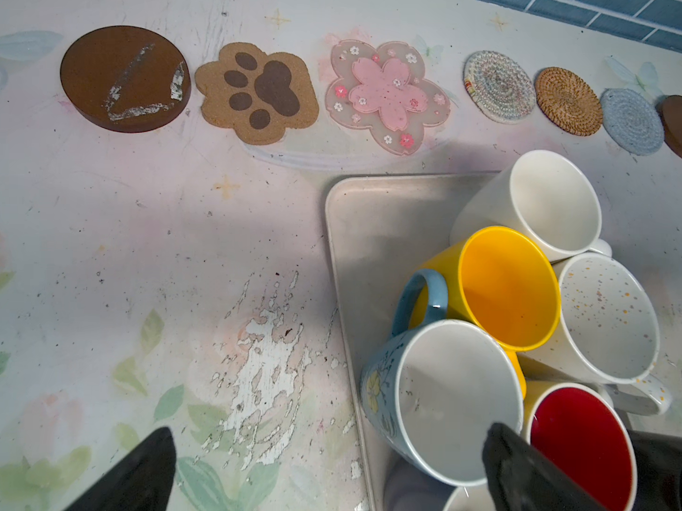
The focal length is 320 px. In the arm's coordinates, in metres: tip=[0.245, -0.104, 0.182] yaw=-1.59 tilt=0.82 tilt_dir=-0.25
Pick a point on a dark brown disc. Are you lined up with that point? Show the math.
Dark brown disc: at (125, 72)
Spot straight below the gripper: (274, 394)
Offset right in the image ≈ -0.153 m
Offset up in the image ≈ 0.267 m
Image right, in the arm's axes = (cos(yaw), sin(yaw)) = (cos(-1.59), sin(-1.59)) = (-0.019, -1.000)
Image up, in the arm's axes = (-sin(yaw), cos(yaw)) = (1.000, -0.019)
Move = offset right · image right + offset up · image up = -0.153 · (-0.019, -1.000) + 0.267 · (1.000, -0.019) = (0.270, 0.148) m
New position = tip + move = (0.245, -0.104) + (0.270, 0.148) = (0.515, 0.044) m
Length of the move = √(0.270² + 0.148²) = 0.308 m
Lined up (within 0.02 m)? 0.308 ≥ 0.02, so no
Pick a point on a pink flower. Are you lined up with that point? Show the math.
Pink flower: at (391, 100)
Spot straight below the gripper: (274, 394)
Offset right in the image ≈ 0.121 m
Offset up in the image ≈ 0.297 m
Image right, in the arm's axes = (cos(yaw), sin(yaw)) = (cos(-1.59), sin(-1.59)) = (-0.019, -1.000)
Image up, in the arm's axes = (-sin(yaw), cos(yaw)) = (1.000, -0.019)
Move = offset right · image right + offset up · image up = 0.121 · (-0.019, -1.000) + 0.297 · (1.000, -0.019) = (0.295, -0.127) m
New position = tip + move = (0.245, -0.104) + (0.295, -0.127) = (0.540, -0.231) m
Length of the move = √(0.295² + (-0.127)²) = 0.321 m
Lined up (within 0.02 m)? 0.321 ≥ 0.02, so no
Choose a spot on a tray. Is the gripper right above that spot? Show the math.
Tray: at (388, 215)
Spot straight below the gripper: (274, 394)
Offset right in the image ≈ 0.108 m
Offset up in the image ≈ 0.157 m
Image right, in the arm's axes = (cos(yaw), sin(yaw)) = (cos(-1.59), sin(-1.59)) = (-0.019, -1.000)
Image up, in the arm's axes = (-sin(yaw), cos(yaw)) = (1.000, -0.019)
Move = offset right · image right + offset up · image up = 0.108 · (-0.019, -1.000) + 0.157 · (1.000, -0.019) = (0.155, -0.111) m
New position = tip + move = (0.245, -0.104) + (0.155, -0.111) = (0.400, -0.215) m
Length of the move = √(0.155² + (-0.111)²) = 0.191 m
Lined up (within 0.02 m)? 0.191 ≥ 0.02, so no
